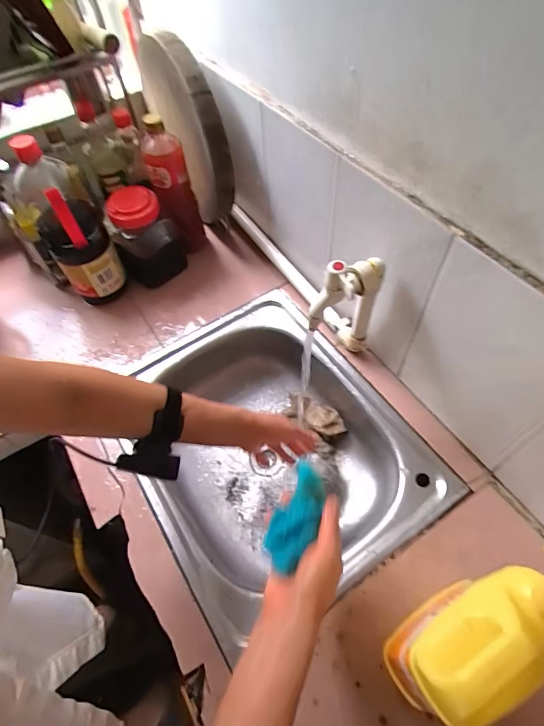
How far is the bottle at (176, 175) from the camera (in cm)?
79.6
